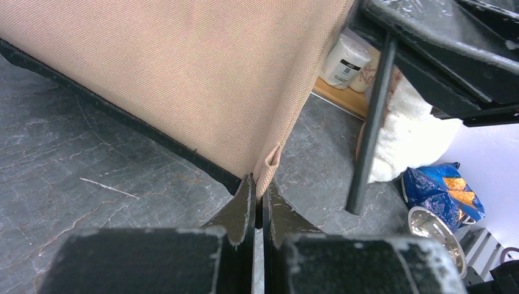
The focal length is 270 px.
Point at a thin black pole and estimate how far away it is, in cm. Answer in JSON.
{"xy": [384, 73], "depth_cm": 10.2}
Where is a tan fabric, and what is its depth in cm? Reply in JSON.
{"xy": [204, 64], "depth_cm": 14.4}
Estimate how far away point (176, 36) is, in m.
0.145
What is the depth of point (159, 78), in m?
0.149
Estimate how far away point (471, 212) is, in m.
0.577
